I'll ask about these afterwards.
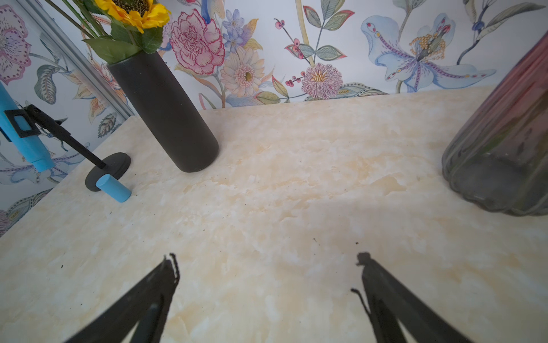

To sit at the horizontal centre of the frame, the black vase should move right.
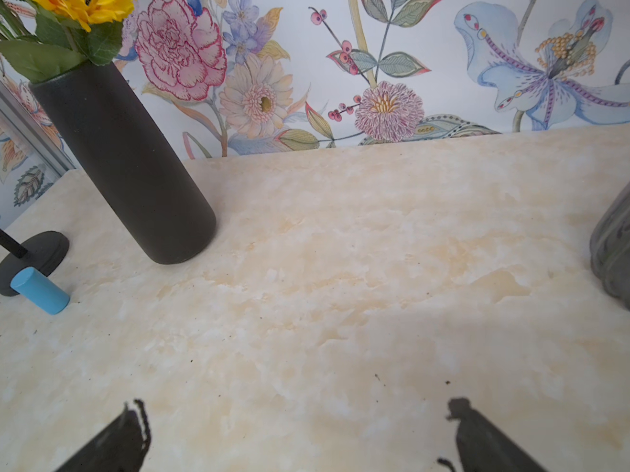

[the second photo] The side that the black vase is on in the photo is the left.
